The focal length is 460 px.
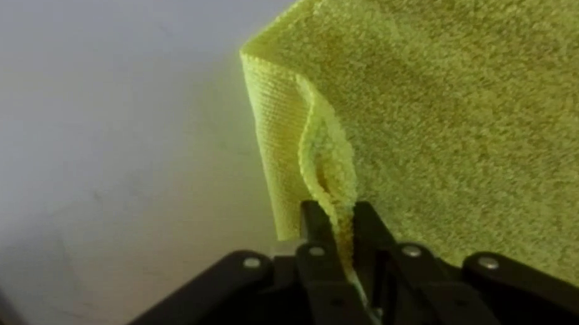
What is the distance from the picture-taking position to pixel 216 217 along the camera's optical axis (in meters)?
0.211

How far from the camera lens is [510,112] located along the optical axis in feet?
0.583

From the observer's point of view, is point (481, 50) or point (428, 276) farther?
point (481, 50)

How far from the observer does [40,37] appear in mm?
194

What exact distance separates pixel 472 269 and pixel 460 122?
0.075m

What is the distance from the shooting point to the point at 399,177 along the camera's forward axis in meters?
0.191

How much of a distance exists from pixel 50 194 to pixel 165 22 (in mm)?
104

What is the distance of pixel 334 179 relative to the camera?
6.69 inches

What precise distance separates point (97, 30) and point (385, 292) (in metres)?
0.155

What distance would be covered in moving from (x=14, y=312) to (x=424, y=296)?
237 mm

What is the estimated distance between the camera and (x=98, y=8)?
18.7 centimetres

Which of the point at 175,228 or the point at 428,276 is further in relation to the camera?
the point at 175,228

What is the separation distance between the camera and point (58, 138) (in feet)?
0.681

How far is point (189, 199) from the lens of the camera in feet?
0.688

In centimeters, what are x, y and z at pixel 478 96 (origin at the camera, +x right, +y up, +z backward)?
(7.0, 2.5, -17.7)

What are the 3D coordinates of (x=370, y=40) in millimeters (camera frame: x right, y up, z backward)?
(30, 46, -174)

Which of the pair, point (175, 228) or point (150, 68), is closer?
point (150, 68)

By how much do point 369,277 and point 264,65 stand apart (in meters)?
0.090

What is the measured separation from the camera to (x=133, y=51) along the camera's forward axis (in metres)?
0.191

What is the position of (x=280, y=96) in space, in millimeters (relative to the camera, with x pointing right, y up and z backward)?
(-4, 26, -182)

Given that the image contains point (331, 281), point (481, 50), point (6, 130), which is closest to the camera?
point (331, 281)

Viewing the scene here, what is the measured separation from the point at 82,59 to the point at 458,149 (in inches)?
6.36

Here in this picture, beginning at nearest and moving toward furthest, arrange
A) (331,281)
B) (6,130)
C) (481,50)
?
1. (331,281)
2. (481,50)
3. (6,130)
